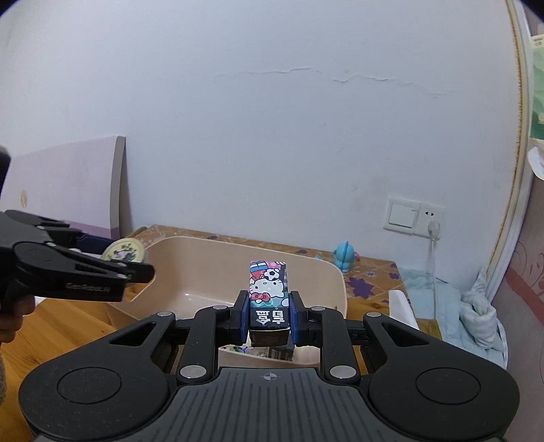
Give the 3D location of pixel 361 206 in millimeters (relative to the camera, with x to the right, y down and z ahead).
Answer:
(228, -83, 606)

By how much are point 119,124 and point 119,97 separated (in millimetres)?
94

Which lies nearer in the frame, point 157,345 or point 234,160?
point 157,345

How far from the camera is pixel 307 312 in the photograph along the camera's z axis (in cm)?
10.3

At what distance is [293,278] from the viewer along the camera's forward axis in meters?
0.40

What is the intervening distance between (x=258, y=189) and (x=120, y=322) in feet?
1.58

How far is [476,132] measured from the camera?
1.476ft

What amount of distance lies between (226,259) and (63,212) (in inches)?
31.61

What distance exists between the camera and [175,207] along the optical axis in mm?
724

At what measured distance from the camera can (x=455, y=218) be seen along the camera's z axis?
552mm

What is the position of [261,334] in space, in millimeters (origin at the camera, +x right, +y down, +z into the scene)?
(-4, 45, 114)

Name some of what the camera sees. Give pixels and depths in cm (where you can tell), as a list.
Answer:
- tin [124,252]: 21.9 cm
- tissue box [403,306]: 31.1 cm
- small Hello Kitty box [269,289]: 12.5 cm
- wooden table [51,319]

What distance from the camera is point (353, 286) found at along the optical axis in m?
0.53

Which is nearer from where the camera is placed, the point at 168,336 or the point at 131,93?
the point at 168,336

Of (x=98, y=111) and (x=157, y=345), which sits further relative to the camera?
(x=98, y=111)

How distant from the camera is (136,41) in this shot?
20.83 inches

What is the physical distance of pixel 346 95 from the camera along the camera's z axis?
0.51 m

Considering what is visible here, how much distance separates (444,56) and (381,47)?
0.573 feet
